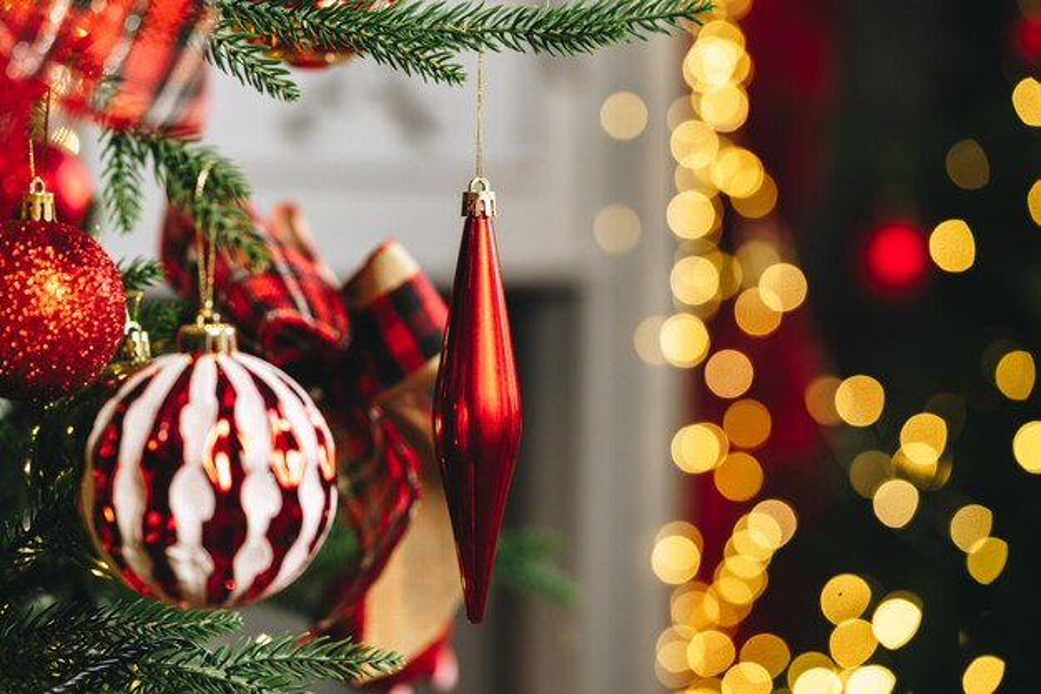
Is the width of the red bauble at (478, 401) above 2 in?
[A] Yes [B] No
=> [B] No
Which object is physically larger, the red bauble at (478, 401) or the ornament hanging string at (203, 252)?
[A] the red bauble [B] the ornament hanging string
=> [A] the red bauble
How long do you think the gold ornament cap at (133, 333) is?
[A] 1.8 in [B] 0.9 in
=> [B] 0.9 in
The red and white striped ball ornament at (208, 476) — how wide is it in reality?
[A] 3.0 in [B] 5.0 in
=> [A] 3.0 in
